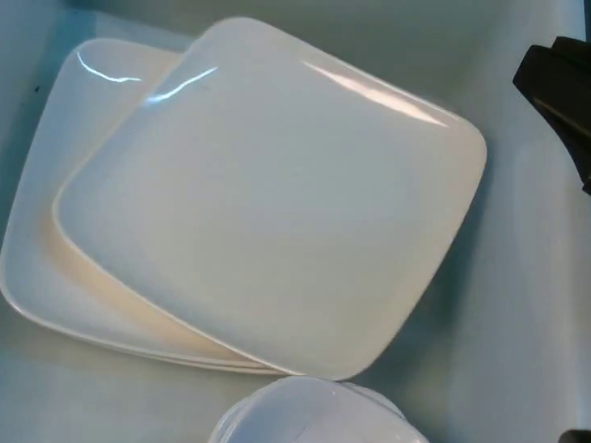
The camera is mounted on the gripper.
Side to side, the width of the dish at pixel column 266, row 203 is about 0.237 m.
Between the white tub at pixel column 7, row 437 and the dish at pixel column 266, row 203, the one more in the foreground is the white tub.
